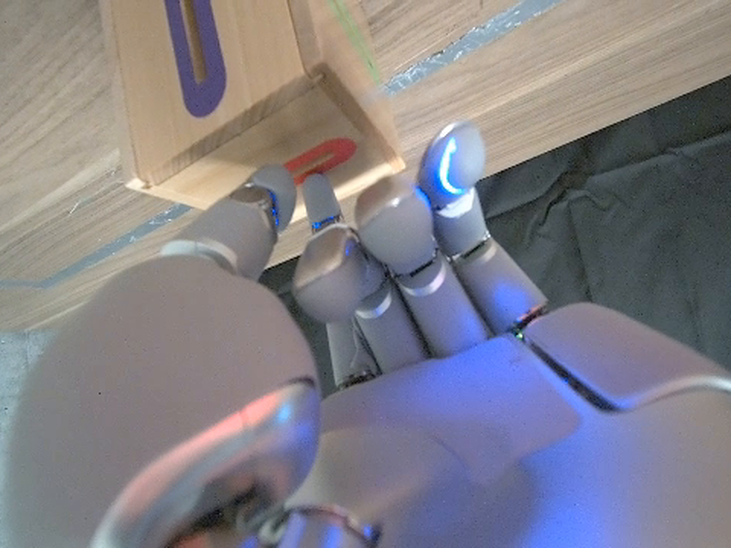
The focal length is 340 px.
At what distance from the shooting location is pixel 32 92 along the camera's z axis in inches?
7.86

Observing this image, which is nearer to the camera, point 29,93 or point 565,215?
point 29,93

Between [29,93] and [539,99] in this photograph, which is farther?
[539,99]

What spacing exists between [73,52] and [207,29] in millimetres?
121

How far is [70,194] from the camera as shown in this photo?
0.287 metres

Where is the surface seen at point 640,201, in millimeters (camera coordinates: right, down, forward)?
(355, -85, 426)

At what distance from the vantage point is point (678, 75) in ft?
1.084

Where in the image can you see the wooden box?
(226, 92)

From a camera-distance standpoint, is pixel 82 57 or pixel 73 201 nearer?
pixel 82 57

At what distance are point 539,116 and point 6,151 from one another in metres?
0.434

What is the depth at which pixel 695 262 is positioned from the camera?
0.403 m

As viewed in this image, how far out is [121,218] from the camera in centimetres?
33.8

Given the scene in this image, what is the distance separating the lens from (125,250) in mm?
400

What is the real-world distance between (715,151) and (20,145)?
2.223ft

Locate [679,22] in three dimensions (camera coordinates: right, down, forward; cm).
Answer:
(25.1, -18.4, 26.5)

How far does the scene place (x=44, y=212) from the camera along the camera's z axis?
0.303 m

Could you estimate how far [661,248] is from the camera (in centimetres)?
41.5

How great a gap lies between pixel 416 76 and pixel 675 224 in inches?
15.47
